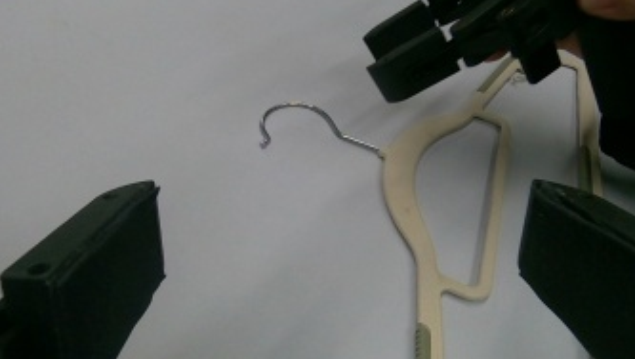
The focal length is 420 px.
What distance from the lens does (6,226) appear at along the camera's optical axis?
187 mm

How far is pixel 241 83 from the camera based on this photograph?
28.9 cm

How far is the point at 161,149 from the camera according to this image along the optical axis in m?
0.235

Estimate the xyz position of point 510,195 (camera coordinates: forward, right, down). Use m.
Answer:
(0.252, 0.114, 0.010)

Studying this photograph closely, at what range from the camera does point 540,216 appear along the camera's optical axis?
0.089m

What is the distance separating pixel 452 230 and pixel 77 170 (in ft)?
0.672

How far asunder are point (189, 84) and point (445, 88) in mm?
190

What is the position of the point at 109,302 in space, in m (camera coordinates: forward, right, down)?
(0.073, -0.038, 0.022)

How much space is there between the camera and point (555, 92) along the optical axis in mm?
338

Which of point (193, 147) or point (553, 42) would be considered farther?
point (193, 147)

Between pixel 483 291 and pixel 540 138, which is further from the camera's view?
pixel 540 138

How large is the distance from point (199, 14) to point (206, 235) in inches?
8.92

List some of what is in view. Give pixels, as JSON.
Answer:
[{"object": "hanger", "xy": [426, 224]}]

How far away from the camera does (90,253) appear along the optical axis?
68 mm

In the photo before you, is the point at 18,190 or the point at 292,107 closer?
the point at 18,190

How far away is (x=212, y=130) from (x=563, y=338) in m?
0.212

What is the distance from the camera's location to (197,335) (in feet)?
0.551

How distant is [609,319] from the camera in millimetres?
75
